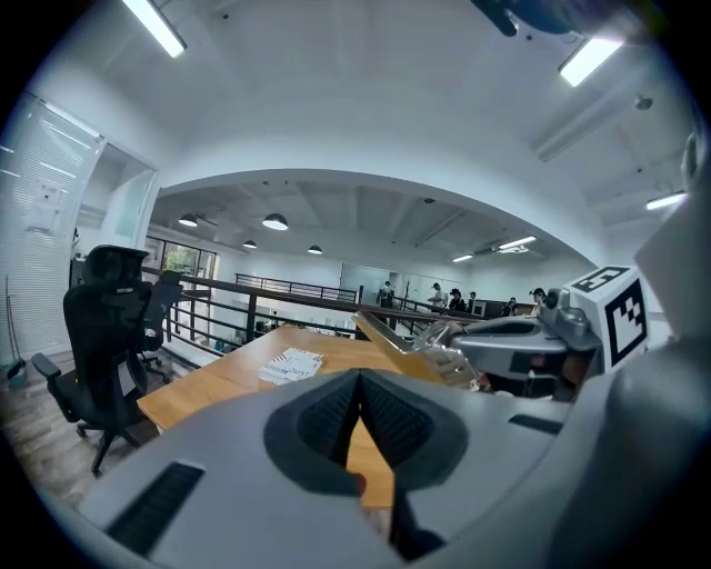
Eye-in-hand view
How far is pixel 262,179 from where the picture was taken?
58.4 in
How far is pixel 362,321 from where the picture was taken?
6.4 in
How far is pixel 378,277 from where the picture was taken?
240.8 in
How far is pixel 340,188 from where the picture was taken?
149.4 in
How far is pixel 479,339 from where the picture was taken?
4.9 in
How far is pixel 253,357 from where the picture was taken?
24.8 in
